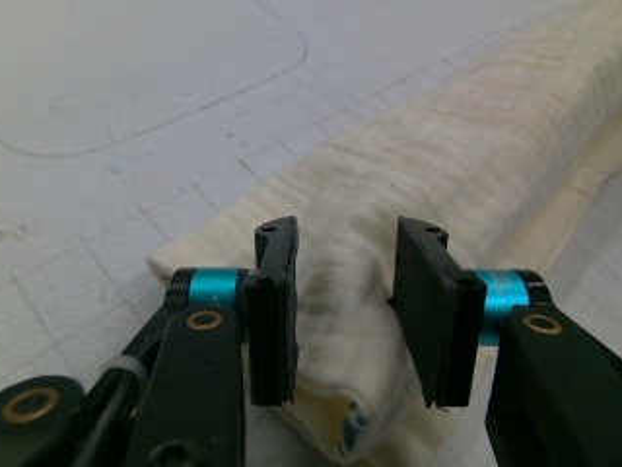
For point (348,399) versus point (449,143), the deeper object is point (449,143).
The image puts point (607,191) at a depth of 18.4 centimeters.
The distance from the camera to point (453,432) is 10.0 centimeters.
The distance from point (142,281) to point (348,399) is 6.9 centimeters.
